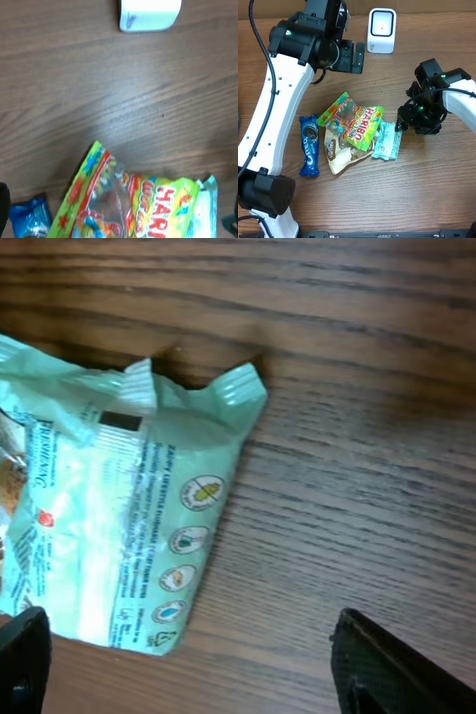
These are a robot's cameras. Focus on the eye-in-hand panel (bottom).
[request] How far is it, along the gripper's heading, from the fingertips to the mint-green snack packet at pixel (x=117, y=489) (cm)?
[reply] 2.9 cm
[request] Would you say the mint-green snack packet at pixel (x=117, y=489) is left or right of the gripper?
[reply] Left
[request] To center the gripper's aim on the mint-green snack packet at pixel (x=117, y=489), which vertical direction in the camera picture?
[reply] Up
